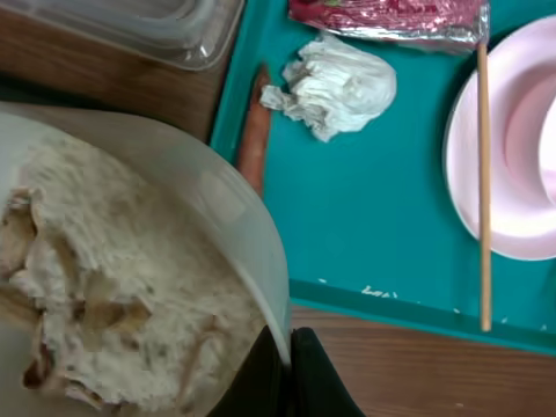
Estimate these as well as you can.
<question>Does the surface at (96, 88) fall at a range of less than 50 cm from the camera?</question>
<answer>yes</answer>
